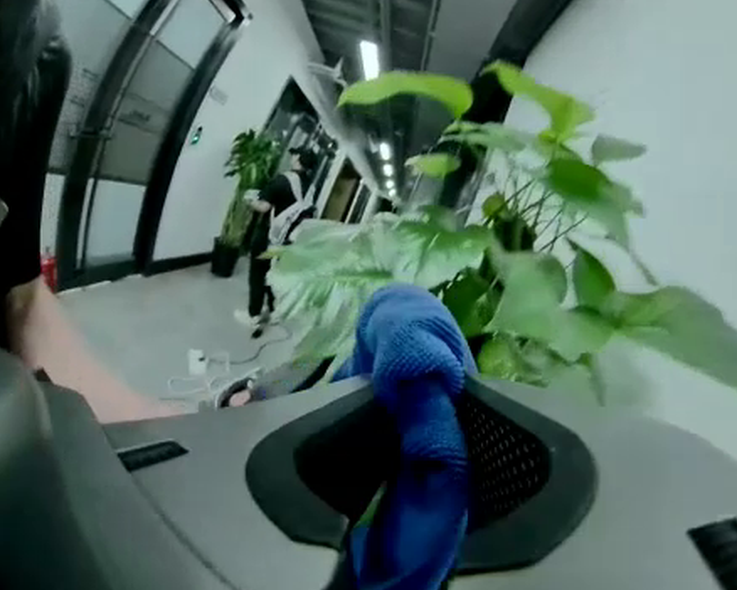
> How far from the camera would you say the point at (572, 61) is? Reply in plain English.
The distance between the lens and the point at (572, 61) is 0.645 meters.
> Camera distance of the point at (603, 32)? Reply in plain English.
The point at (603, 32) is at a depth of 0.413 meters.
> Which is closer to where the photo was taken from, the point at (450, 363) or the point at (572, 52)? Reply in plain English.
Between the point at (450, 363) and the point at (572, 52), the one closer to the camera is the point at (450, 363).
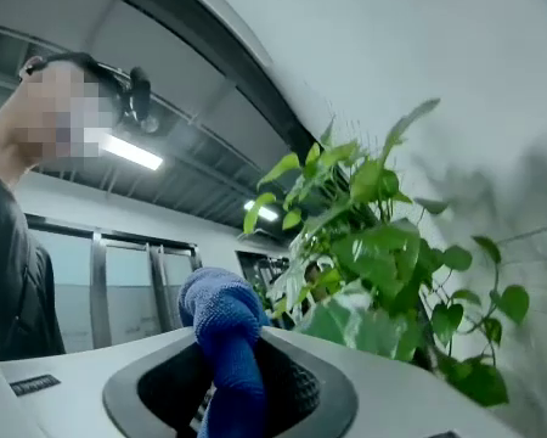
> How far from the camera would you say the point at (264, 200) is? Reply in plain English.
The distance between the lens and the point at (264, 200) is 0.597 meters.
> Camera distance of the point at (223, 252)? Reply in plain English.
The point at (223, 252) is at a depth of 4.051 meters.
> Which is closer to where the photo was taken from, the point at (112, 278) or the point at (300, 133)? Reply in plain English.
Between the point at (112, 278) and the point at (300, 133), the one closer to the camera is the point at (112, 278).
